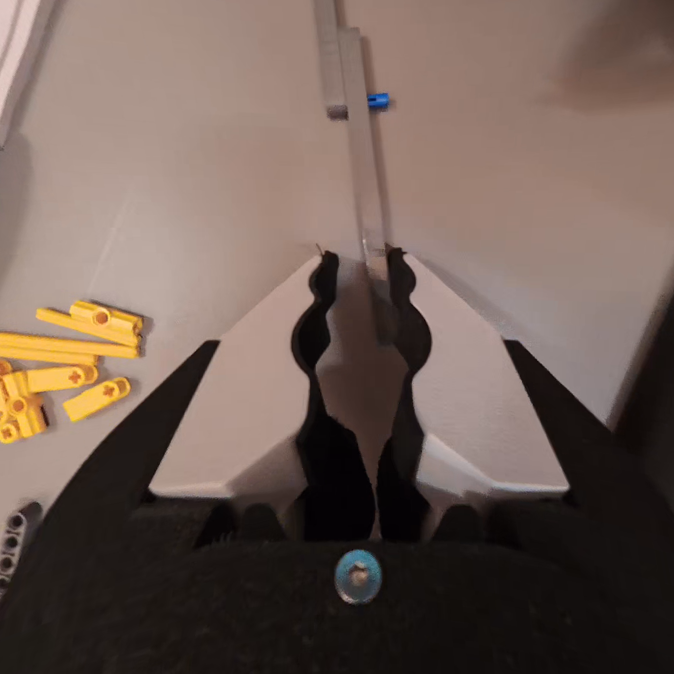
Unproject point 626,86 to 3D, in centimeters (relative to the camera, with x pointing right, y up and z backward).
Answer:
(11.3, 9.8, -13.6)

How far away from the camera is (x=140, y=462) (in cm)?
7.2

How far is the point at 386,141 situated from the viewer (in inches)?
5.75

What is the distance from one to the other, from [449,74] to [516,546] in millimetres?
158

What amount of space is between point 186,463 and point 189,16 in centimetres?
16.7

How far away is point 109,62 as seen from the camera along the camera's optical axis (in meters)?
0.150

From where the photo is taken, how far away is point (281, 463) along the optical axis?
0.232 feet

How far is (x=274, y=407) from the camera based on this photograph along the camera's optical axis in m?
0.080

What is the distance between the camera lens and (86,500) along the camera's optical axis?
0.067 metres

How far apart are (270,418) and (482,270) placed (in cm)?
10.7

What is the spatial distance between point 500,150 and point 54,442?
0.685ft

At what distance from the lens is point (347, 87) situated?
0.467ft

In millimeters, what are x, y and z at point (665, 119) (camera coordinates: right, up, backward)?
(129, 85, -137)

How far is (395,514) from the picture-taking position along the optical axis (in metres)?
0.159

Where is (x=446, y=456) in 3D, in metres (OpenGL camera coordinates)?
(0.020, -0.021, -0.069)

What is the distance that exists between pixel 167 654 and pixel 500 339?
82 millimetres

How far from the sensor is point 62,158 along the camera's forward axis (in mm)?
155
